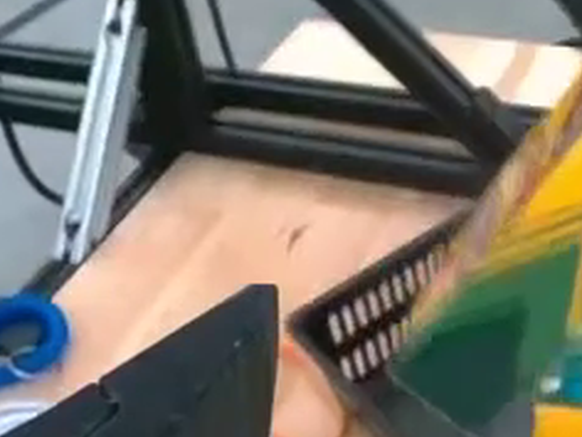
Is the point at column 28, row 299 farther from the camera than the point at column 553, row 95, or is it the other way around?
point at column 553, row 95
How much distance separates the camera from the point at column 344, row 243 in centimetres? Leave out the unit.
44.0
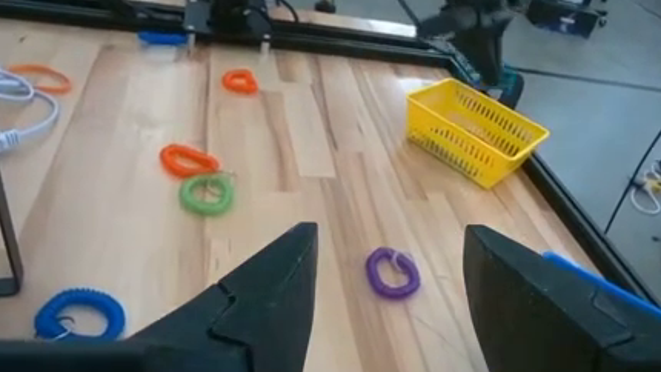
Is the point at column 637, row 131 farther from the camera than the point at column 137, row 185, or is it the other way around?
point at column 637, row 131
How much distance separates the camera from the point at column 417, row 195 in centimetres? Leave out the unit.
53.5
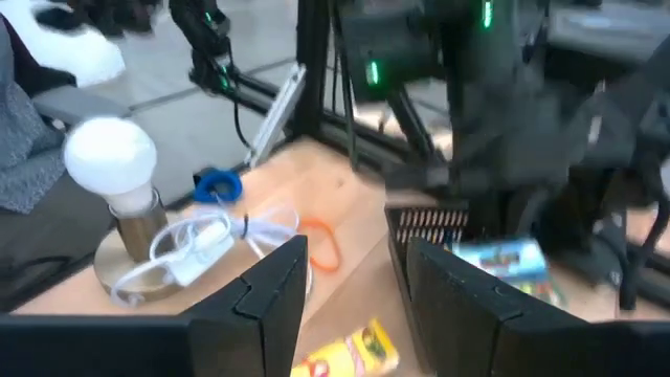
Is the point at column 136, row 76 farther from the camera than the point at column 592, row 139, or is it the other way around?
point at column 136, row 76
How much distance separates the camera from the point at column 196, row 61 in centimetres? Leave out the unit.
59.8
